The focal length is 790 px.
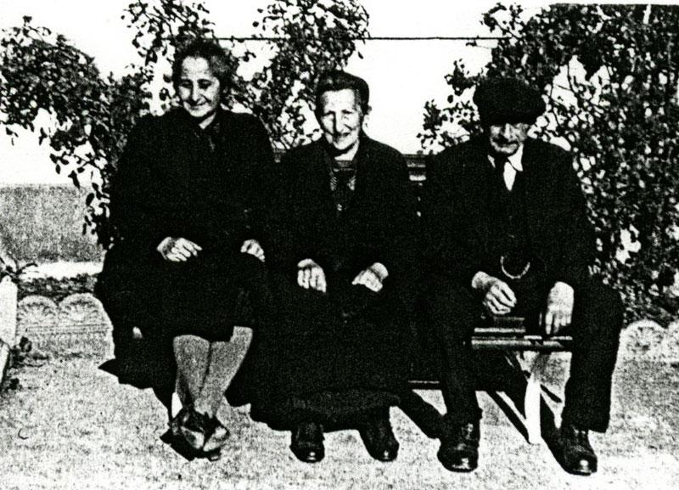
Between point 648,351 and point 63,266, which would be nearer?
point 648,351

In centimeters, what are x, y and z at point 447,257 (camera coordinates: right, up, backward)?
(50, -6, -368)

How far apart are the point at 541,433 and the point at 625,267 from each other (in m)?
1.80

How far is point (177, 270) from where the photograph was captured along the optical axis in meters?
3.64

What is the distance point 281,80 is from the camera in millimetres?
4891

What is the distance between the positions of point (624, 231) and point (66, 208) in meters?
4.21

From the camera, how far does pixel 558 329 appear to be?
11.5 feet

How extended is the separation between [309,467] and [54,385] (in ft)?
5.17

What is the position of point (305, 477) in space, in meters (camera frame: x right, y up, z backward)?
(-0.14, -0.95, -3.23)

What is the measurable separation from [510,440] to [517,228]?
990mm

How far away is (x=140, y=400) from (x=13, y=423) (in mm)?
607

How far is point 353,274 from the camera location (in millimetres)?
3771

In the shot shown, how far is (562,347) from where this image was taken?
354 centimetres

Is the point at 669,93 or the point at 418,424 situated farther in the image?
the point at 669,93

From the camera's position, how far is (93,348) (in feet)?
15.0

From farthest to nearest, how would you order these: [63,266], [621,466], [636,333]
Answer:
[63,266], [636,333], [621,466]

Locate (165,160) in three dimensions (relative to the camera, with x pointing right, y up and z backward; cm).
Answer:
(-86, 42, -393)

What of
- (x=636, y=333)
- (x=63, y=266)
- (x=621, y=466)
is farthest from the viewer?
(x=63, y=266)

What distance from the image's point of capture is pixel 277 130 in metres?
4.98

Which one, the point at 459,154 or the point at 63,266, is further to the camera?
the point at 63,266

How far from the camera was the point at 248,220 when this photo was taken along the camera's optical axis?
394cm

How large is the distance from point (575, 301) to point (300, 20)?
2467 mm

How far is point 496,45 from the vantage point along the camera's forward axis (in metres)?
4.95
